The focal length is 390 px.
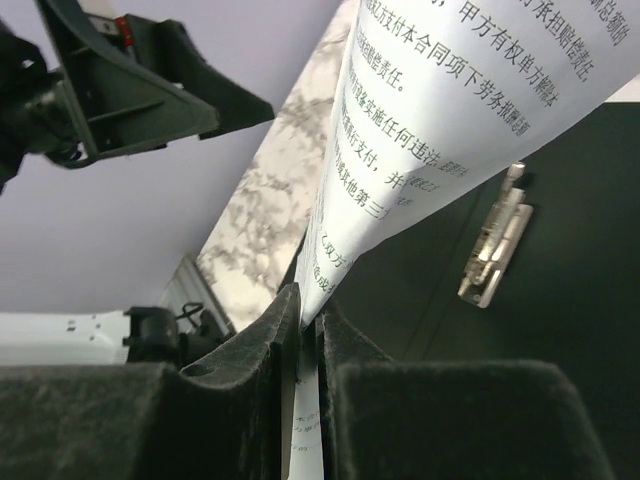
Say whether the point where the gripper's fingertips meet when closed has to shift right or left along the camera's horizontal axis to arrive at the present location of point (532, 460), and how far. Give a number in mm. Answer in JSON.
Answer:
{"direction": "right", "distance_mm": 21}

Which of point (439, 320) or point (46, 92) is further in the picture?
point (439, 320)

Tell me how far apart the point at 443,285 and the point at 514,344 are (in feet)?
0.28

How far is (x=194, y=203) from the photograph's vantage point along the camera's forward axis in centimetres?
80.0

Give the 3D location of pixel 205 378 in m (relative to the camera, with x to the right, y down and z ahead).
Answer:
(-0.020, 0.023, 0.066)

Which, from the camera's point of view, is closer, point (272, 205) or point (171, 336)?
point (171, 336)

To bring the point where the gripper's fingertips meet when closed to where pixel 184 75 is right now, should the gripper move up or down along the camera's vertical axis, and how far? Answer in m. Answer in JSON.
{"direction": "up", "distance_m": 0.163}

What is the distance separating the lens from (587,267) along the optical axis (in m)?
0.30

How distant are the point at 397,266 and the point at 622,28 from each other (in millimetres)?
358

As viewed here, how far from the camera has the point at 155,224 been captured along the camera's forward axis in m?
0.78

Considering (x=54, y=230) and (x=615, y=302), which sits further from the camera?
(x=54, y=230)

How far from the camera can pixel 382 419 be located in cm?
3.2

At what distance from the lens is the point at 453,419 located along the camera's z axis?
0.101 feet

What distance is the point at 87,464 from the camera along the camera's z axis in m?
0.03

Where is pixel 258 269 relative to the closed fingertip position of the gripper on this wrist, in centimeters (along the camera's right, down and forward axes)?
(-9.7, 2.3, 47.6)

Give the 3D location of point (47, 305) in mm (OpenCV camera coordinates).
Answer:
(-527, 120, 740)

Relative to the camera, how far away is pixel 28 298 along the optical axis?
28.26 inches

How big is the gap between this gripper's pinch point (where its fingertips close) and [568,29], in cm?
11.0

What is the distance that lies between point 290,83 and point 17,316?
0.61 metres

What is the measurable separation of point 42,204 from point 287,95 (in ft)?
1.61

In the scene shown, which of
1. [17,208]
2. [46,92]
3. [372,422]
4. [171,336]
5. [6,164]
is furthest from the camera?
[17,208]

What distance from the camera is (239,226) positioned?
0.71 m

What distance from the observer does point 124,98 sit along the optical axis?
0.24 meters

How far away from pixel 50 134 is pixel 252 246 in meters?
0.39

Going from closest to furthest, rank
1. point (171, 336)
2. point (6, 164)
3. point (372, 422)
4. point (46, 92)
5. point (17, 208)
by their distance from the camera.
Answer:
1. point (372, 422)
2. point (46, 92)
3. point (6, 164)
4. point (171, 336)
5. point (17, 208)

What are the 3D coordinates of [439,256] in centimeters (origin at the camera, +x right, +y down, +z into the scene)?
(11.8, 1.4, 39.7)

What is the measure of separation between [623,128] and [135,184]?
0.73 meters
